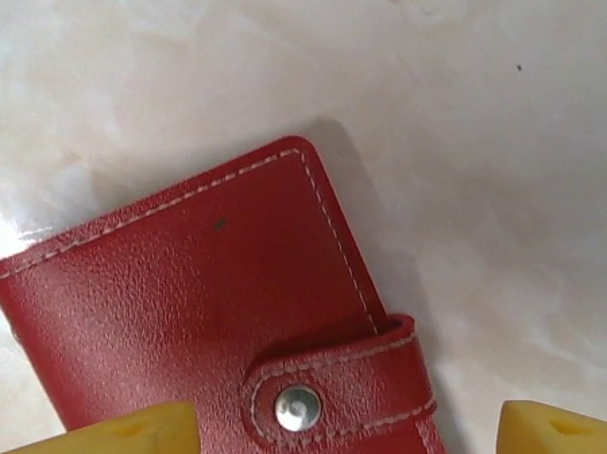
In the end effector's frame, what's the up/down move from the current aim to the closed red card holder at column 204, row 329? Answer: Up 0.4cm.
Is the closed red card holder at column 204, row 329 right of the gripper or left of it? Answer: Left.
